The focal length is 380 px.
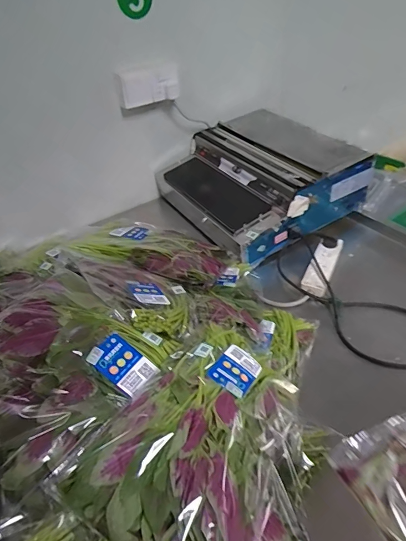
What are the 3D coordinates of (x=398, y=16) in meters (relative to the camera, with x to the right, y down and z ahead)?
(0.780, -1.012, 1.512)

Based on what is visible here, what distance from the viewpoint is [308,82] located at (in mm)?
1443

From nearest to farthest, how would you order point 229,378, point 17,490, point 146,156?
point 17,490
point 229,378
point 146,156

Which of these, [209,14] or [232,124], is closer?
[209,14]

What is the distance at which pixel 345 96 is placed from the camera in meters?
1.571

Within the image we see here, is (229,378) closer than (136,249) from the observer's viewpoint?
Yes

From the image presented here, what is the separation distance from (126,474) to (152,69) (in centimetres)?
97.0

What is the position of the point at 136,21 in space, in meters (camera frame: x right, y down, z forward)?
(-0.170, -0.638, 0.971)

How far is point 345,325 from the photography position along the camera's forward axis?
801 millimetres

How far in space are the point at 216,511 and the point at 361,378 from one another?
0.447 meters

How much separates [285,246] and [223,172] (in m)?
0.318

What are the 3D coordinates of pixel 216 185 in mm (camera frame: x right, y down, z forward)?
(37, -232, 1038)

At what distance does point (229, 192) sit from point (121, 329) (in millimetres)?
568

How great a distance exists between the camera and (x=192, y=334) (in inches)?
25.76

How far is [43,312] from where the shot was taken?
582 mm

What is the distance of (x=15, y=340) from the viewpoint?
557mm

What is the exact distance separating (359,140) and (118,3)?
1.270 m

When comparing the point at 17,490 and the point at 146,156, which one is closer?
the point at 17,490

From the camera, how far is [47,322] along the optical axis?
57.5cm

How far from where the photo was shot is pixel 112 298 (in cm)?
59.3

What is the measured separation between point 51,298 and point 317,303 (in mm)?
566

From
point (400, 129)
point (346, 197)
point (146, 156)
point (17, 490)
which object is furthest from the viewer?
point (400, 129)

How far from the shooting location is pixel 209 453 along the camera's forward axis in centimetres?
44.4
